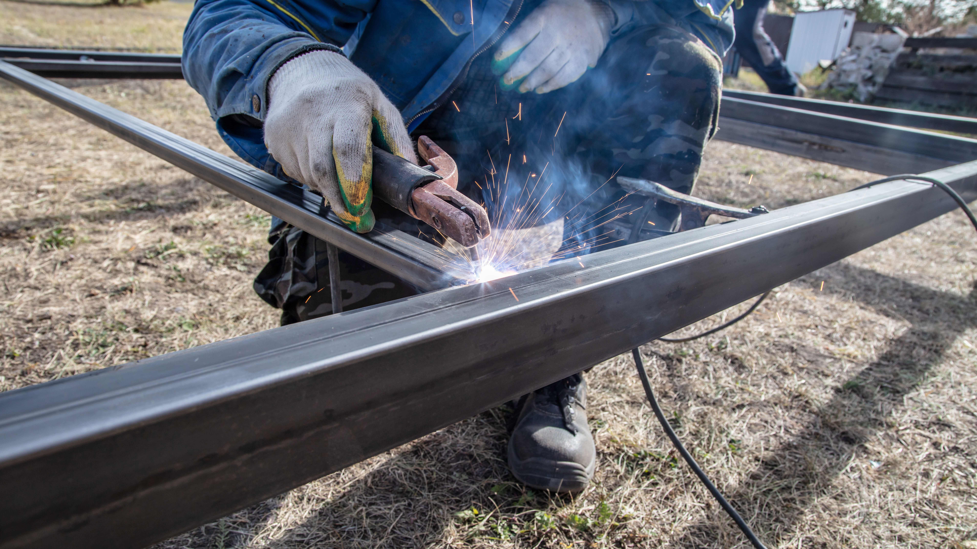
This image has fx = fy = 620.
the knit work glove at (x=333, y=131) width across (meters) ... 0.11
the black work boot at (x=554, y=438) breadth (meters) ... 0.10
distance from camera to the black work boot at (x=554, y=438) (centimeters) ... 72
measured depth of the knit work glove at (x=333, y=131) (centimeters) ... 50
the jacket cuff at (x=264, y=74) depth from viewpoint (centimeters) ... 57
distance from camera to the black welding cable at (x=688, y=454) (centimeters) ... 72
